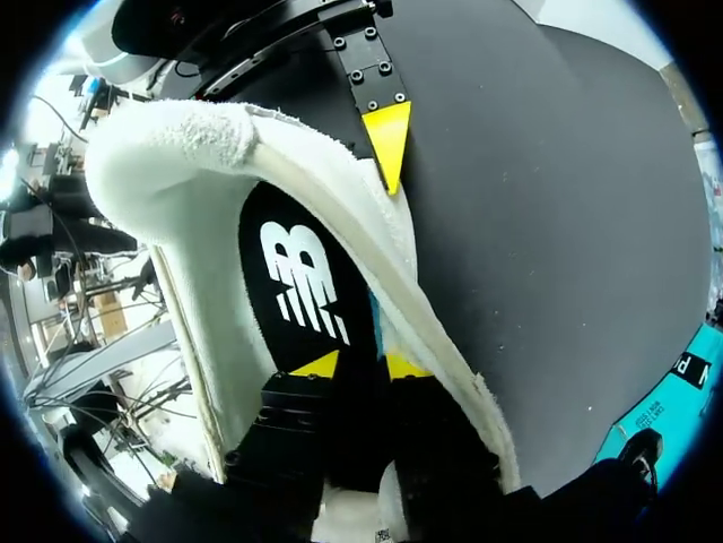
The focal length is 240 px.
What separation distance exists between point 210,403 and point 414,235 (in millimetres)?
124

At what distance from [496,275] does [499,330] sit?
3.3 cm

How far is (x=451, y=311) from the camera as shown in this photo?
0.12 m

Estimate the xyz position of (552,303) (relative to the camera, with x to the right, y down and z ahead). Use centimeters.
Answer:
(11.2, 2.2, 10.8)

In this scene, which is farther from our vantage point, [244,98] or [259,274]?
[244,98]

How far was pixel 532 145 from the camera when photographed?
0.10 meters

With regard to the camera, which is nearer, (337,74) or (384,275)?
(384,275)

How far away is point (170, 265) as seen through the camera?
0.225ft

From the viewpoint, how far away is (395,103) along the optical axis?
0.250 feet

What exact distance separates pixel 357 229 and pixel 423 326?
0.113ft

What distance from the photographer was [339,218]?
6.0 cm

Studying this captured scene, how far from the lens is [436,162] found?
11.4 centimetres

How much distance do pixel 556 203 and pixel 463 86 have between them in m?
0.09

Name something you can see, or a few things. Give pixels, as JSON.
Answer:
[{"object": "black insole", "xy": [299, 284]}]

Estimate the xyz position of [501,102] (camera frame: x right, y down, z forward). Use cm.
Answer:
(8.0, -9.6, 9.8)

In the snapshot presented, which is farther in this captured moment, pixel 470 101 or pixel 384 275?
pixel 470 101

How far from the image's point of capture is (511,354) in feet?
0.39

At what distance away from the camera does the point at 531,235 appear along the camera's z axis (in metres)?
0.11
